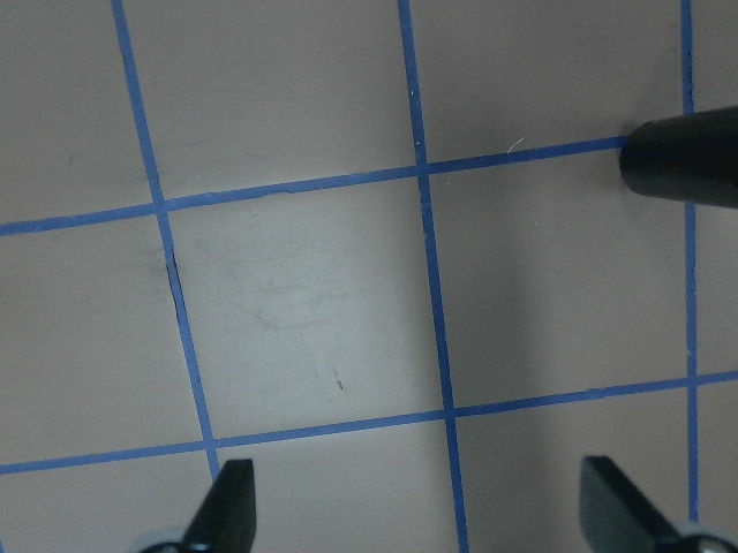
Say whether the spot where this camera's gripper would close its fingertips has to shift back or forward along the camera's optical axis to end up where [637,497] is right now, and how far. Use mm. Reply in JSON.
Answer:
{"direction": "back", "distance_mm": 40}

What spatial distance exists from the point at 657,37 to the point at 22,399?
68.0 centimetres

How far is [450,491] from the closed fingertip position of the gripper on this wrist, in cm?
42.4

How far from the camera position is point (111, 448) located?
1.750ft

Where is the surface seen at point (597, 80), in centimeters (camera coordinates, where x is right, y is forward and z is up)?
(19.7, 46.9, 17.2)

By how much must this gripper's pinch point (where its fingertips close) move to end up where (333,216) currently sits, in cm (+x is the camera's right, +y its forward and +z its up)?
(-4.9, 33.0, 11.3)

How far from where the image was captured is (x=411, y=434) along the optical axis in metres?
0.534

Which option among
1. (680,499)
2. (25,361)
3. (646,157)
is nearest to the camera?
(646,157)

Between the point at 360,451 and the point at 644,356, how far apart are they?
294 mm

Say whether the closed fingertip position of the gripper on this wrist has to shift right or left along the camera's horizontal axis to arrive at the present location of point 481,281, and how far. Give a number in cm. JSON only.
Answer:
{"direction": "right", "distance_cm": 8.9}

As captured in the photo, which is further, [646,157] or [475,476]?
[475,476]

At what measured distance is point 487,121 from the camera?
0.475m

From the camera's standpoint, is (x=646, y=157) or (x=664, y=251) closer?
(x=646, y=157)

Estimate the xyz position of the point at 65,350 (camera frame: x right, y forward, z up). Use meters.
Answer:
(-0.297, 0.512, -0.073)

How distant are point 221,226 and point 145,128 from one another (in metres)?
0.107

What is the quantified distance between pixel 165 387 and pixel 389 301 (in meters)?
0.235

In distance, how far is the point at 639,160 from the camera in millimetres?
437

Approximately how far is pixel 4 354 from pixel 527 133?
0.536m

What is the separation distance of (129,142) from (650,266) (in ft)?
1.614

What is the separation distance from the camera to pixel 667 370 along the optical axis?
20.58 inches

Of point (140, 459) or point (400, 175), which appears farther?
point (140, 459)

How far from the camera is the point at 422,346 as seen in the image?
1.692ft

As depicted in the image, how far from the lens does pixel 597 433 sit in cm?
53.5

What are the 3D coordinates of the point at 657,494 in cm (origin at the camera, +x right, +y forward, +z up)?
(29.3, 54.9, -22.7)

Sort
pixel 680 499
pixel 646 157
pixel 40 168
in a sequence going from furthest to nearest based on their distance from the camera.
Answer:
pixel 680 499, pixel 40 168, pixel 646 157

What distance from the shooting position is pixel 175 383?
0.520 metres

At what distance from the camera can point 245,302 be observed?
1.659 feet
